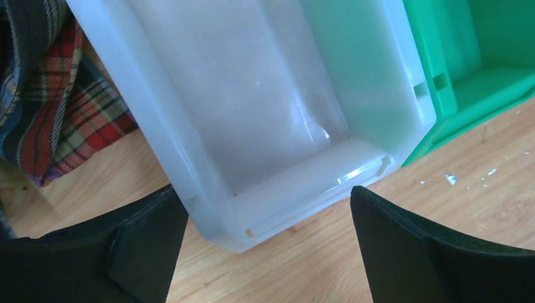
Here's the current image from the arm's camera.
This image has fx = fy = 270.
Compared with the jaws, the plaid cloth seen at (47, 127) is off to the left.
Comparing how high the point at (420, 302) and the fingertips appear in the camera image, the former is lower.
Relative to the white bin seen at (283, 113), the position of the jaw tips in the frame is lower.
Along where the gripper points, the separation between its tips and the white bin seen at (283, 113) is 63 millimeters.
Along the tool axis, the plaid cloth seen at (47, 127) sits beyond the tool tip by 19 millimeters.
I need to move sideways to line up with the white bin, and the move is 7 millimeters right.
